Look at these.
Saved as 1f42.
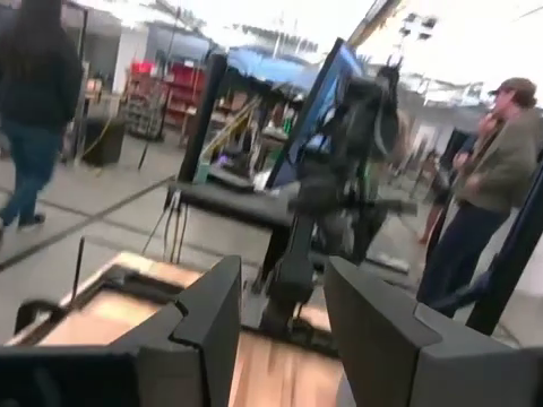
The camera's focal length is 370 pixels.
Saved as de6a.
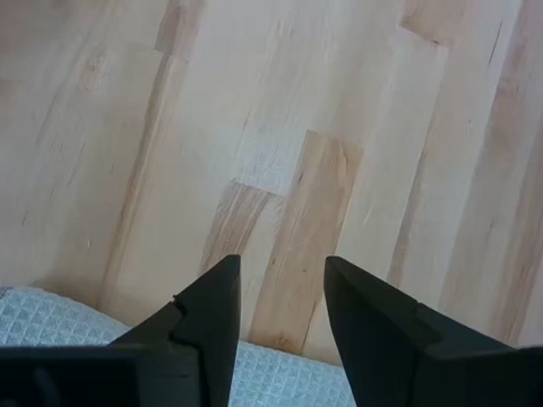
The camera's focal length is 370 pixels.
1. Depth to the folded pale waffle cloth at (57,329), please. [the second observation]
0.20 metres
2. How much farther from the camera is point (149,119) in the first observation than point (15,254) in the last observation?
4.65 metres
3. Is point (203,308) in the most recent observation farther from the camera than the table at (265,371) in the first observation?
No
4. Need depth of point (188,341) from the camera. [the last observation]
0.06 metres
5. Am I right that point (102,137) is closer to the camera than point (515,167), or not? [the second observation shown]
Yes
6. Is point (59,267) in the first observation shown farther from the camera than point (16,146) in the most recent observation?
Yes
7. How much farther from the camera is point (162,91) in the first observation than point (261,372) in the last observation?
4.57 metres
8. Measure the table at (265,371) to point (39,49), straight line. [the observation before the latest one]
2.10 metres
